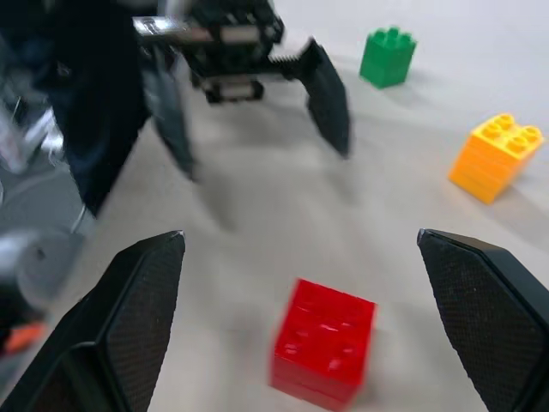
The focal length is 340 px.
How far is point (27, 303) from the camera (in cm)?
28.1
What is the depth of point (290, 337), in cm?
11.5
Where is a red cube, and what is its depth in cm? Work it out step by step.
Location: (325, 342)
Edges: (278, 332), (366, 361)
Apparent size = √((366 − 278)² + (361 − 332)²) = 93 px
True size ≈ 3.0 cm
Depth = focal length × true size / apparent size = 340 × 3.0 / 93 = 11.0 cm
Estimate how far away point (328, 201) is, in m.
0.197
